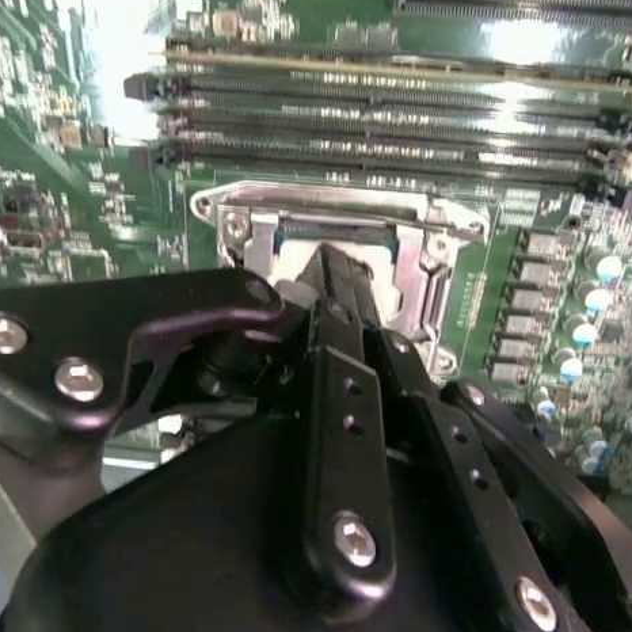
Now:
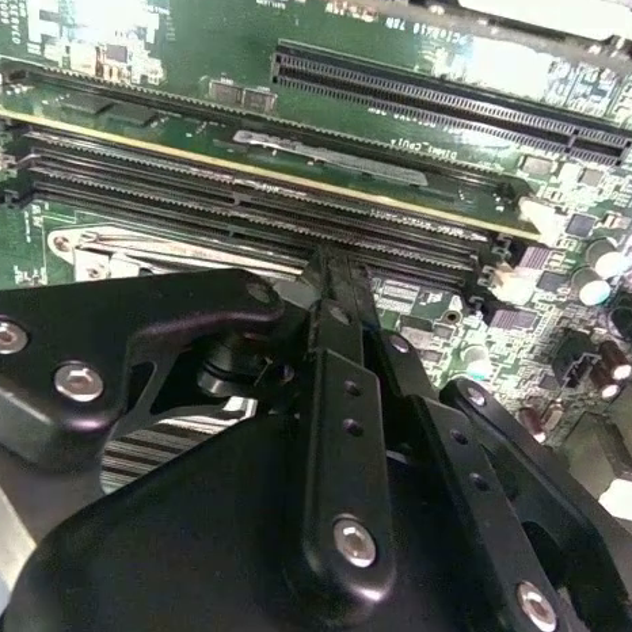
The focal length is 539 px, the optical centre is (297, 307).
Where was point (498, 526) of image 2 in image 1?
on the gripper
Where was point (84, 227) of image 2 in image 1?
[223, 187]
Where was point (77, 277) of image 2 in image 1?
[219, 237]
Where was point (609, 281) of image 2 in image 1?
out of view
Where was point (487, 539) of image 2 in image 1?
on the gripper
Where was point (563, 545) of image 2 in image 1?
on the gripper
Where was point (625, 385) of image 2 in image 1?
out of view
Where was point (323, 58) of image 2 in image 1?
out of view
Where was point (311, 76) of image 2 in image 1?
out of view
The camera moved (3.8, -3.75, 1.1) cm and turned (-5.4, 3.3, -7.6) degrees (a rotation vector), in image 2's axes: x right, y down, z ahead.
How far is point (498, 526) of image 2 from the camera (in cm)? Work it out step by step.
Match in image 1: it moves with the camera, so can't triangulate
Estimated depth ≈ 7.6 cm
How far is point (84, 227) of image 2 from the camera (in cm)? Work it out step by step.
Match in image 1: (223, 187)
Lens distortion: small
With the camera's turn undone = (223, 187) rotated by (5.4, -3.3, 7.6) degrees = (209, 120)
Disparity in x = 209 - 84 = 125 px
Pixels from centre = 209 - 297 = -88 px
Depth = (focal length * move right - pixels from centre * move ahead) / disparity = (539 * 3.8 - (-88) * 1.1) / 125 = (2048.2 - (-96.8)) / 125 = 2145 / 125 = 17.2 cm
